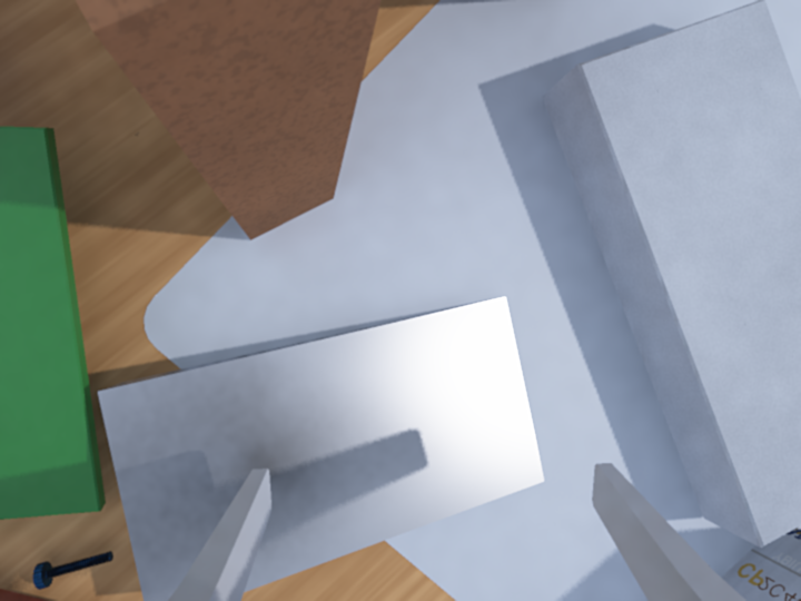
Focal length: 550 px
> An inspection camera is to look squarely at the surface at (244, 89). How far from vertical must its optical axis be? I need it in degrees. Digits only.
90
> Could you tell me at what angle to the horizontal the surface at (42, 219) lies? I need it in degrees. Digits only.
17
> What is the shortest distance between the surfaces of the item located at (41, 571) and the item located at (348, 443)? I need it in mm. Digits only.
12
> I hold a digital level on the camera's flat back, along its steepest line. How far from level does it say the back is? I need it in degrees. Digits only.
10
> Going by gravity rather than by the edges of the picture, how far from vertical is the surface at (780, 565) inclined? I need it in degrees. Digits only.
0
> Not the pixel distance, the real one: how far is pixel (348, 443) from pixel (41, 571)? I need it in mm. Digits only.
94
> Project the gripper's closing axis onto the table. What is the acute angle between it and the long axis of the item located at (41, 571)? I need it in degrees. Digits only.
12
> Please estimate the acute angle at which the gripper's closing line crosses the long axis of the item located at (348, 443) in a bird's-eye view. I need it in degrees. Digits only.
12
